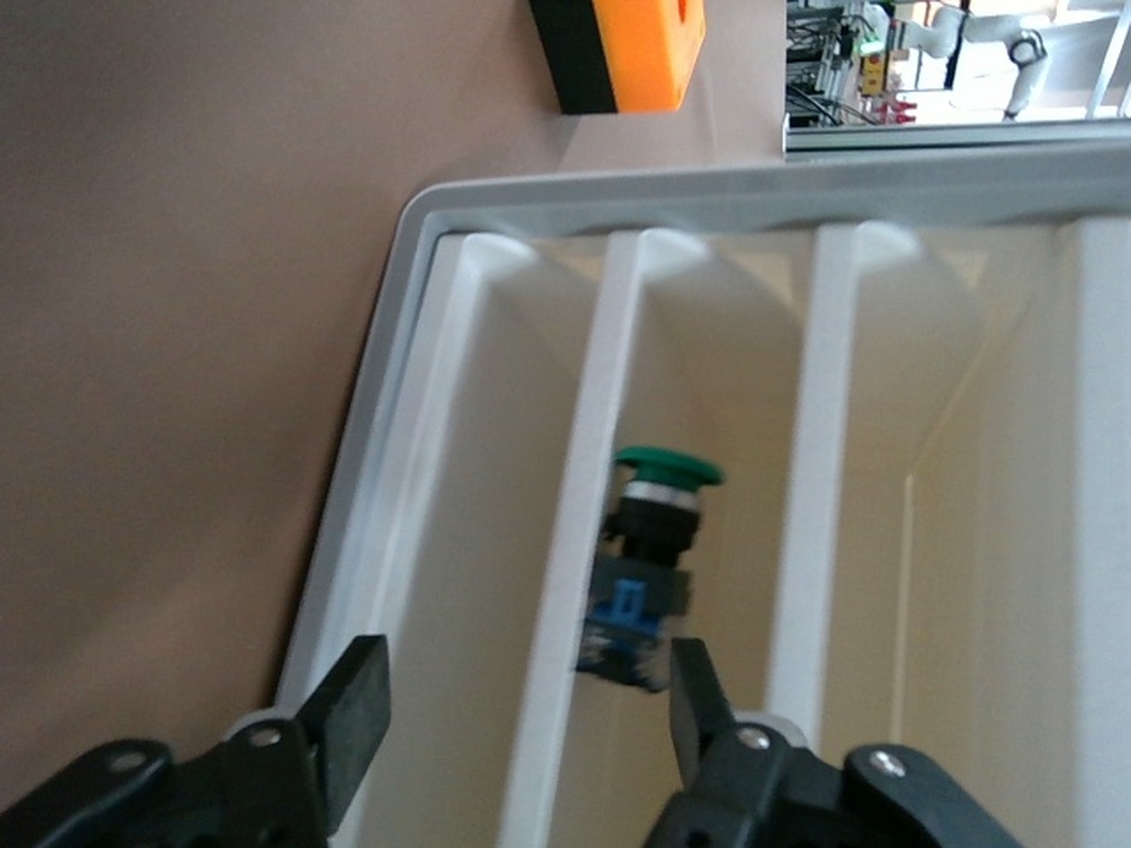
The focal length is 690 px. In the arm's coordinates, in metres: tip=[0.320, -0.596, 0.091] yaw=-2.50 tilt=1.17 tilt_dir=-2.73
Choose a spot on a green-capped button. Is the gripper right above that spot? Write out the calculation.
Green-capped button: pixel (663, 530)
Where the gripper would land: (233, 608)
Gap right in the picture: about 0.081 m
Gap up in the picture: about 0.008 m
Picture right, in the arm's axes = (cos(yaw), sin(yaw)) = (cos(-2.50), sin(-2.50)) = (-0.801, -0.598)
Picture up, in the arm's axes = (-sin(yaw), cos(yaw)) = (0.598, -0.801)
Move = gap right * picture right + gap up * picture up = 0.081 * (-0.801, -0.598) + 0.008 * (0.598, -0.801) = (-0.060, -0.055) m
New position = tip + move = (0.320, -0.596) + (-0.060, -0.055) = (0.260, -0.651) m
Length of the move = sqrt((-0.060)^2 + (-0.055)^2) = 0.081 m
Lined up (within 0.02 m)? 0.081 >= 0.02, so no
